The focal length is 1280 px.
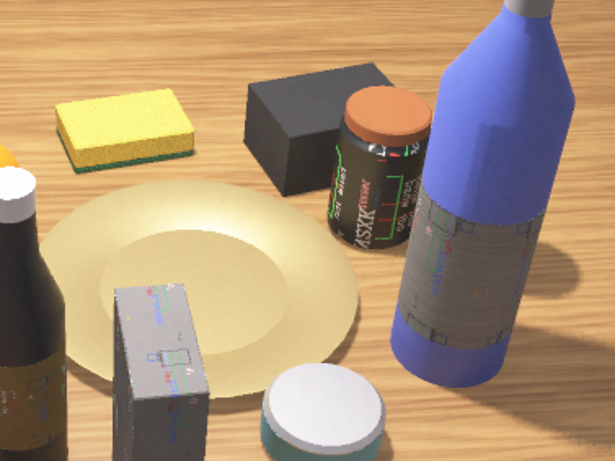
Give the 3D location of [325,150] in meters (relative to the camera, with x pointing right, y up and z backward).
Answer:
(0.015, 0.069, -1.095)

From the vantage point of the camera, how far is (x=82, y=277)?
0.99 metres

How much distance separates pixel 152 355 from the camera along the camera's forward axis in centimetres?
68.4

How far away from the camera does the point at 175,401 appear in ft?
2.19

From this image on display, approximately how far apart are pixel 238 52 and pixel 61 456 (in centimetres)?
56.6

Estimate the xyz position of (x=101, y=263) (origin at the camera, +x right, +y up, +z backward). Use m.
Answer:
(-0.163, -0.026, -1.008)

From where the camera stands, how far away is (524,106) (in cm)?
80.1

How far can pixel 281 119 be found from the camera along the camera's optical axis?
1086mm

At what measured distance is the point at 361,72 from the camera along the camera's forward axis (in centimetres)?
115.9

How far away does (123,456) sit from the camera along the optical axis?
739 mm

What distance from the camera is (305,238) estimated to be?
104.8cm

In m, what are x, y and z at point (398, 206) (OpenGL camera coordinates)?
(0.074, 0.020, -1.033)

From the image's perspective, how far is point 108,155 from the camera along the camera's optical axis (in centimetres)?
110.3
